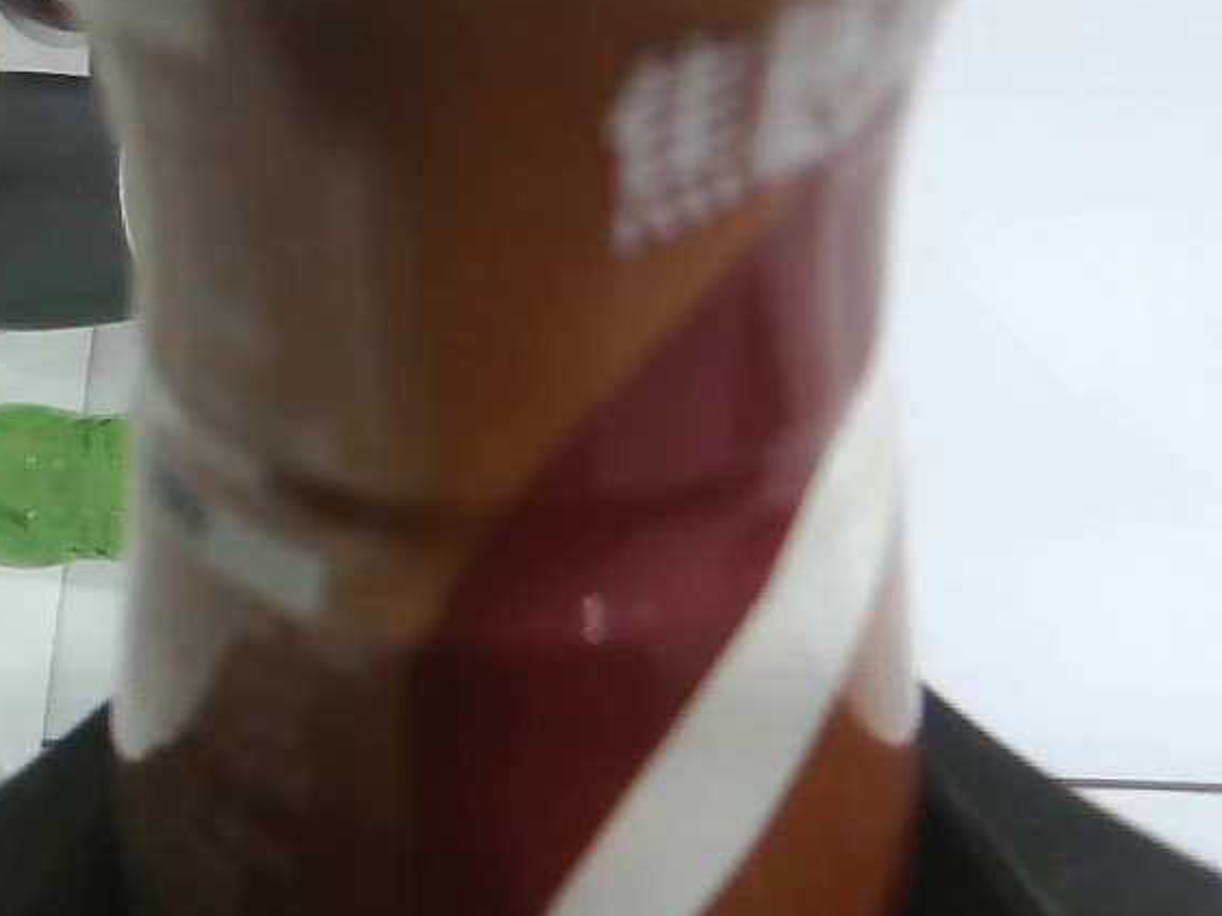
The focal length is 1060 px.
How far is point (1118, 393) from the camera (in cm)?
52.0
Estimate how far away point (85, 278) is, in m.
0.35
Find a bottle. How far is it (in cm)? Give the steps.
Pixel: (29, 478)
Edge pixels: (20, 567), (26, 405)
Span in the image = sqrt((26 - 20)^2 + (567 - 405)^2) = 162 px
True span ≈ 5.9 cm
Depth = focal length * true span / span in the image = 1060 * 5.9 / 162 = 38.6 cm
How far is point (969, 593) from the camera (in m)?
0.54
